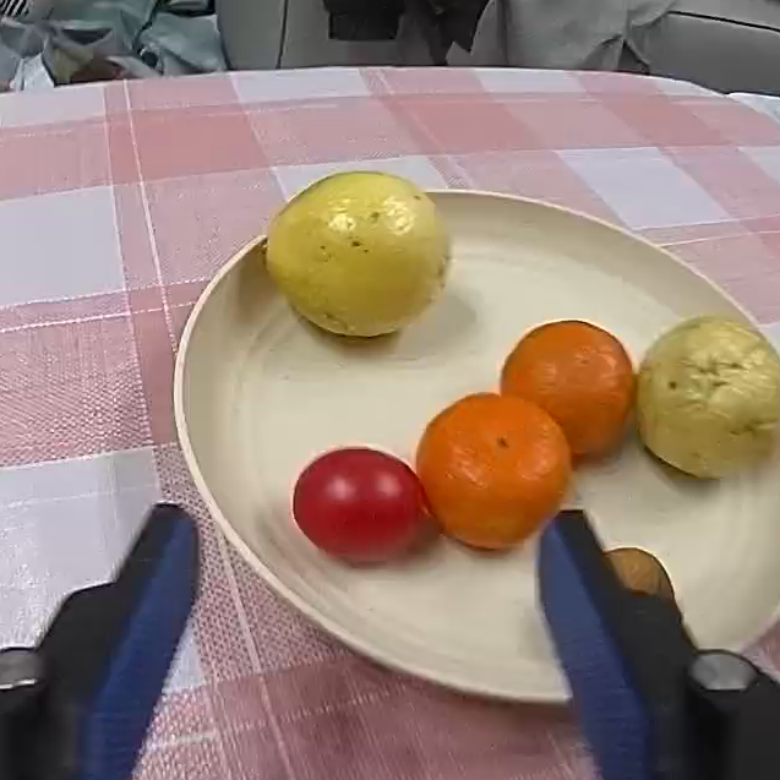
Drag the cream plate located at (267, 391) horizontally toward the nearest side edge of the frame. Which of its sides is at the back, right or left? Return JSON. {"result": "right"}
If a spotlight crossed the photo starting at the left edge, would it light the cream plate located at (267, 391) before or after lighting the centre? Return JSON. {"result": "before"}
